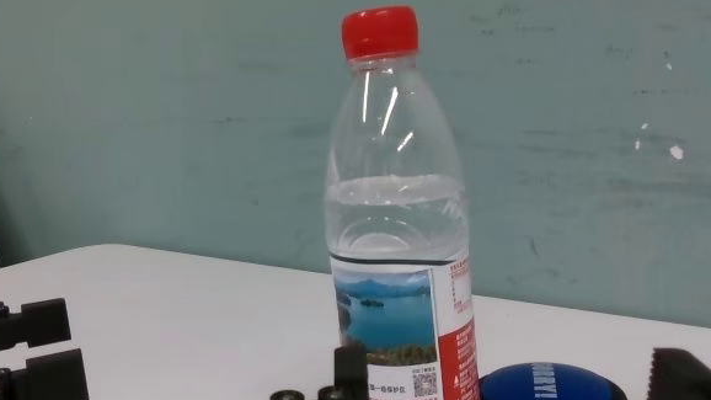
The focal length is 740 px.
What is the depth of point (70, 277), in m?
0.84
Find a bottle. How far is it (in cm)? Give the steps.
Position in the image: (395, 202)
Edge pixels: (327, 234), (468, 225)
Apparent size = √((468 − 327)² + (234 − 225)²) = 141 px
Real size ≈ 6.1 cm
Depth = focal length × real size ÷ apparent size = 740 × 6.1 ÷ 141 = 32.0 cm
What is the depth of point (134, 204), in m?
0.95
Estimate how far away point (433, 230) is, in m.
0.31
